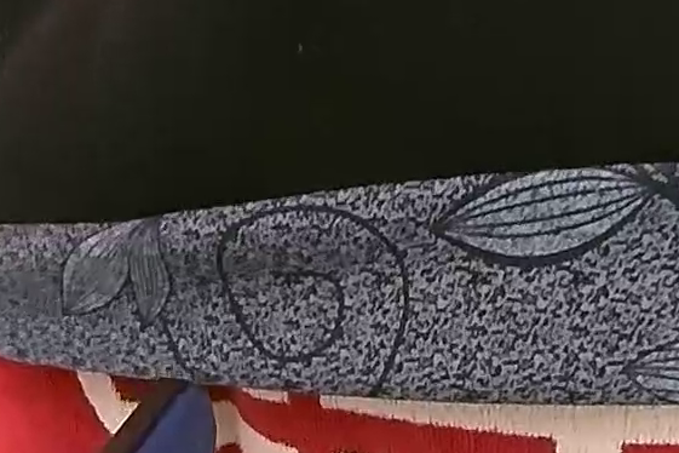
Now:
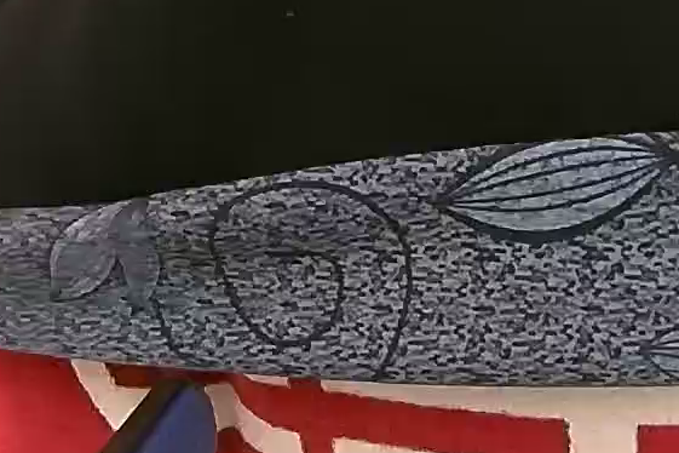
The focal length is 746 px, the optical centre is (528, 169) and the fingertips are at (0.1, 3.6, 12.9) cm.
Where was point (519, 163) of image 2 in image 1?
[511, 192]
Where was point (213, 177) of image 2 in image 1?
[223, 199]
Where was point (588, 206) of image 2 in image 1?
[576, 233]
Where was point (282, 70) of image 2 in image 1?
[292, 102]
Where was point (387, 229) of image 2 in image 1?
[386, 252]
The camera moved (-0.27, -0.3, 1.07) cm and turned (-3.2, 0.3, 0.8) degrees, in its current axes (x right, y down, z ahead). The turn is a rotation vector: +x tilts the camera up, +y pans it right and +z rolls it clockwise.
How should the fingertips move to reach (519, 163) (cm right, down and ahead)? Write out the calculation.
In image 1: (511, 192)
Lens distortion: too large to triangulate
Depth ≈ 15.7 cm
Right of the camera = (x − centre x) × depth / focal length = (519 − 528) × 15.7 / 746 = -0.2 cm
Down from the camera = (y − centre y) × depth / focal length = (163 − 169) × 15.7 / 746 = -0.1 cm
From the fingertips = (right, down, depth) − fingertips = (-0.2, -0.1, 15.7) − (0.1, 3.6, 12.9) = (-0.3, -3.7, 2.8) cm
If I closed now, would that point be between the fingertips? no
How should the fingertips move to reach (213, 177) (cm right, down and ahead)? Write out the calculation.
In image 1: (223, 199)
Lens distortion: too large to triangulate
Depth ≈ 17.3 cm
Right of the camera ≈ -7.8 cm
Down from the camera ≈ 0.2 cm
From the fingertips = (right, down, depth) − fingertips = (-7.8, 0.2, 17.3) − (0.1, 3.6, 12.9) = (-7.9, -3.4, 4.4) cm
If I closed now, would that point be between the fingertips? no
